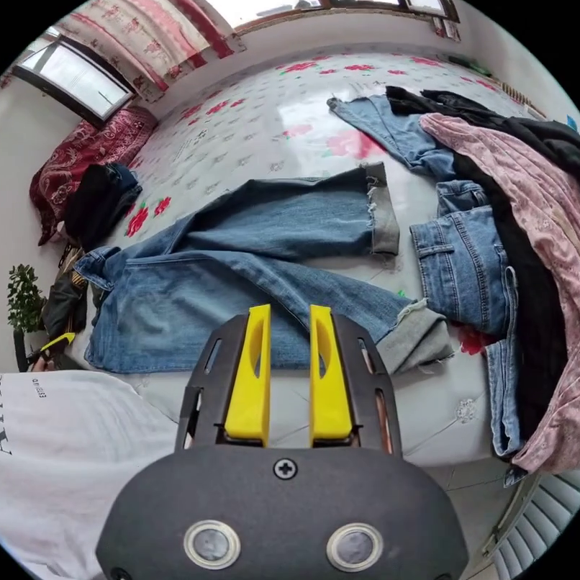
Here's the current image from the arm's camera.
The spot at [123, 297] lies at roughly 436 mm from the camera.
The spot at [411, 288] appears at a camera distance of 262 mm.
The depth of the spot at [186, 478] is 34 mm.
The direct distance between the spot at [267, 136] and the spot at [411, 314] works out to 599 mm.
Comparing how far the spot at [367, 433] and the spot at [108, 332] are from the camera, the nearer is the spot at [367, 433].
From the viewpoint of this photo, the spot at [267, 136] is 510 mm away.
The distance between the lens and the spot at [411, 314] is 229 mm.
